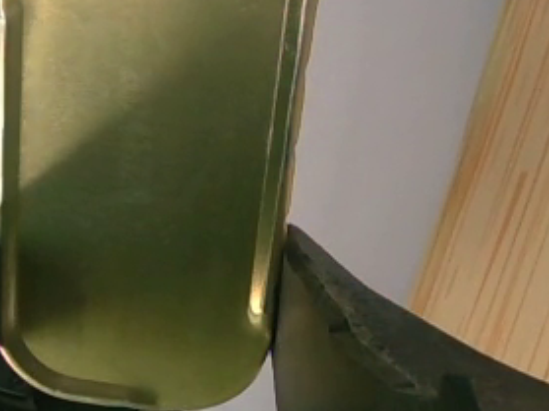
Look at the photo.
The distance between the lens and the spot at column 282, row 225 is 128 mm.
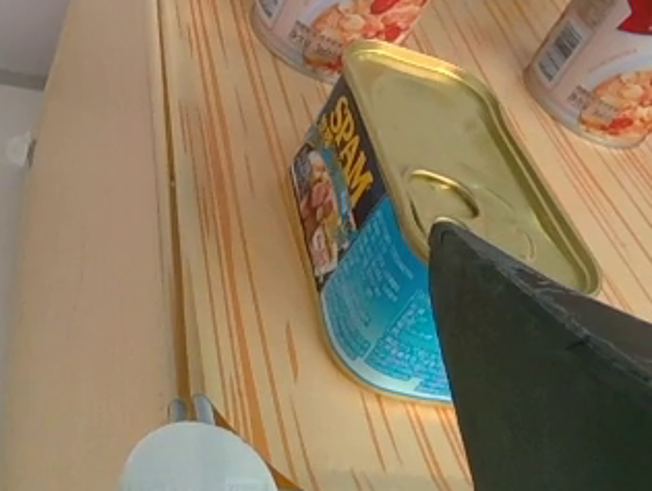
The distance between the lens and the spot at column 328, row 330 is 221 mm.
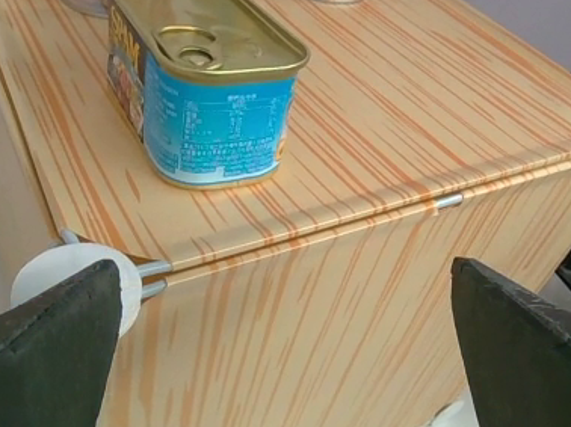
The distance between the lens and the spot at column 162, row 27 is 206 mm.
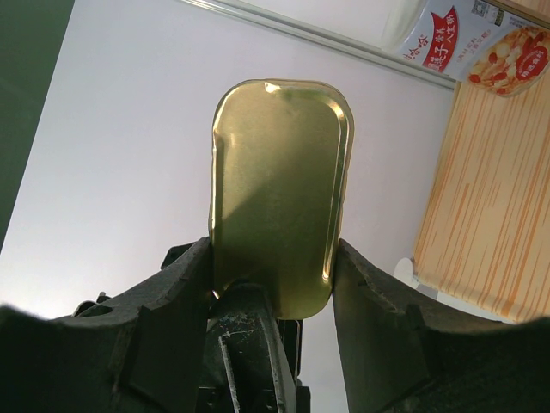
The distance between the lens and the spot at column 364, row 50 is 820 mm.
